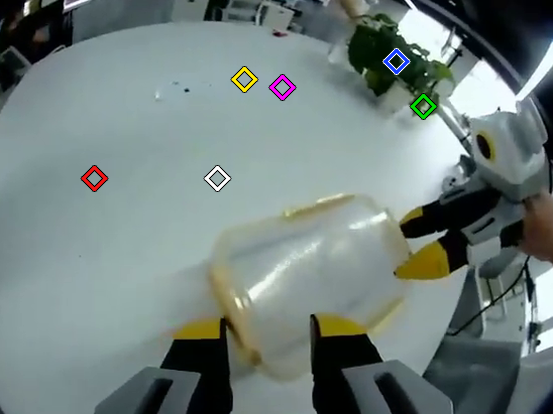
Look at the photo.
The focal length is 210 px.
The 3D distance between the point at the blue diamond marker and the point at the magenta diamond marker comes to 34.0 cm.
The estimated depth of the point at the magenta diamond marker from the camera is 40.6 cm.
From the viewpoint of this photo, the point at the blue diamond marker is 41.0 cm away.
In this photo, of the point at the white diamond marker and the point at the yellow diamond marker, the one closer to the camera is the point at the white diamond marker.
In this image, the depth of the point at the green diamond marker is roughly 53.7 cm.
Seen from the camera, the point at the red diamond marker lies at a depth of 18.0 cm.
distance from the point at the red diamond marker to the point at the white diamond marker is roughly 15.4 cm
